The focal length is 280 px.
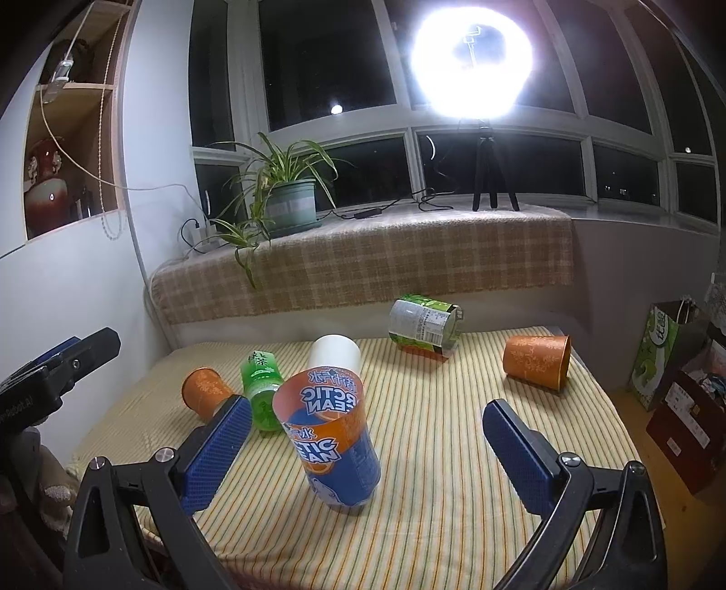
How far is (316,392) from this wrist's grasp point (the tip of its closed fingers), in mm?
84

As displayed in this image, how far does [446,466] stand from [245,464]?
22.4 centimetres

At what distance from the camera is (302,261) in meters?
0.48

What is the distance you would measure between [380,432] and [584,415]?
25.1 centimetres

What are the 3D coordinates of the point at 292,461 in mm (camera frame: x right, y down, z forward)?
(-81, 163, 275)

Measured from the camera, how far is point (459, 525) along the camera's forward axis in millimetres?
179

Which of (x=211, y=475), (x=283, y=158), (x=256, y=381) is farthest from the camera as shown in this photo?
(x=283, y=158)

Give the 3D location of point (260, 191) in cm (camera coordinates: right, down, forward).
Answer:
(-18.9, -22.2, 44.4)

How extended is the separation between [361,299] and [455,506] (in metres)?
0.37

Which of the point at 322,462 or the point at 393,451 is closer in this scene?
the point at 322,462

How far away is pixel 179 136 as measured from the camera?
1.955 ft

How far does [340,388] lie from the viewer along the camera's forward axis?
0.20 metres

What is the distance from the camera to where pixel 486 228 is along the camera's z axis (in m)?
0.41

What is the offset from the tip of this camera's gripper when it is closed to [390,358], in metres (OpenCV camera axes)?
(0.039, 0.033, 0.310)

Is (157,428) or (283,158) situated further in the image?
(283,158)

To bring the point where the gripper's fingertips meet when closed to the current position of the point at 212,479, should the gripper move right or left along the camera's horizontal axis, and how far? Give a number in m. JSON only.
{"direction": "left", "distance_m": 0.050}

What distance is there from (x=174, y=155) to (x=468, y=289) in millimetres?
889

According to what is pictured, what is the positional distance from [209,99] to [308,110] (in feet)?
1.53

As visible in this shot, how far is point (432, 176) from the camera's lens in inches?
41.97

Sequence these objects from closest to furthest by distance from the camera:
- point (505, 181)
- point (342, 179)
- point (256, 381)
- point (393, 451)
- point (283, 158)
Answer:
point (393, 451), point (256, 381), point (505, 181), point (283, 158), point (342, 179)

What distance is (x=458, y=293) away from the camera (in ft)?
1.54

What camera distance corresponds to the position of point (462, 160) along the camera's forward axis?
1.02 meters

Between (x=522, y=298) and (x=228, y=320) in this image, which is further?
(x=228, y=320)

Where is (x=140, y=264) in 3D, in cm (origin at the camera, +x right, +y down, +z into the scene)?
(-56.8, -12.9, 53.1)

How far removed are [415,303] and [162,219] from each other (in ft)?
2.31

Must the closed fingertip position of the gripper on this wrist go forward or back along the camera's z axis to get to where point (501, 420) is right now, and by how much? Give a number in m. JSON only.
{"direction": "back", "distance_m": 0.041}

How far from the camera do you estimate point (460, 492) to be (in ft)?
0.69
